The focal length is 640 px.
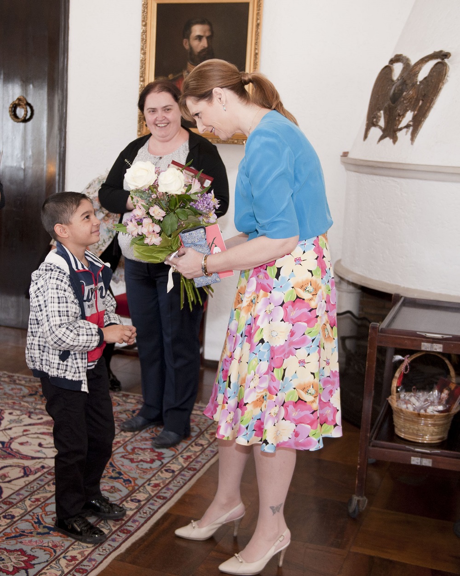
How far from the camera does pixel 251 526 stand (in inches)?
104

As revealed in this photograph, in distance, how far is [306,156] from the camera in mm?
2078

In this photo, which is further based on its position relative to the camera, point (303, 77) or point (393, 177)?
point (303, 77)

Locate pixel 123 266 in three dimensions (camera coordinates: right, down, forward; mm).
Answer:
(-685, -136, 4148)

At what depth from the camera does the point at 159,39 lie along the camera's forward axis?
178 inches

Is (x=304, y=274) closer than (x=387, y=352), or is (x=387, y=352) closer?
(x=304, y=274)

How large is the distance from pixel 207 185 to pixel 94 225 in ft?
1.76

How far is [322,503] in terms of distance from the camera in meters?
2.88

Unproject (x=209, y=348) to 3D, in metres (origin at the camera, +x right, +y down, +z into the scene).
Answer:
(-0.15, 0.46, 4.84)

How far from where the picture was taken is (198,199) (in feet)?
7.84

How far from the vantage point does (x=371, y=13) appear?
13.2 ft

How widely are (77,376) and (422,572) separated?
1.46 metres

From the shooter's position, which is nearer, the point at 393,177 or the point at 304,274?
the point at 304,274

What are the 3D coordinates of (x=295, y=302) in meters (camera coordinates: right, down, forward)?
(0.22, 0.05, 2.16)

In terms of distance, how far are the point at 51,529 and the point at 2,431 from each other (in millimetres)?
1063

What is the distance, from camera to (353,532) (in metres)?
2.65

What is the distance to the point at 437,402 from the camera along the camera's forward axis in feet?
9.55

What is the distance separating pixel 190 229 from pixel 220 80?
1.72ft

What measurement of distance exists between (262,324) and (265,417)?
0.32m

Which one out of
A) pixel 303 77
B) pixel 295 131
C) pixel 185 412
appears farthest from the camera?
pixel 303 77

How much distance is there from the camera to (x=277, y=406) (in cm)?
220

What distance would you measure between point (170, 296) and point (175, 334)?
199mm

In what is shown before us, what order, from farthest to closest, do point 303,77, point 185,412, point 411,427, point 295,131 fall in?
point 303,77, point 185,412, point 411,427, point 295,131
